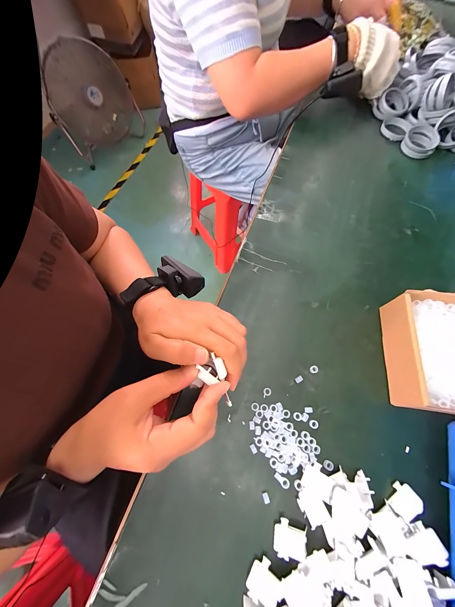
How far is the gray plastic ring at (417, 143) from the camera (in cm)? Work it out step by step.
Edges: (432, 126), (409, 157)
Actual size: about 7.6 cm
Size in pixels = sqrt((432 - 409)^2 + (157 - 126)^2) = 39 px
Focal length: about 230 px
Depth = focal length * actual size / size in pixels = 230 * 7.6 / 39 = 44.8 cm
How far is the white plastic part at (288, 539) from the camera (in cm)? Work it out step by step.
Edges: (287, 518), (287, 561)
Actual size: about 4.2 cm
Size in pixels = 561 - 518 = 43 px
Depth = focal length * actual size / size in pixels = 230 * 4.2 / 43 = 22.5 cm
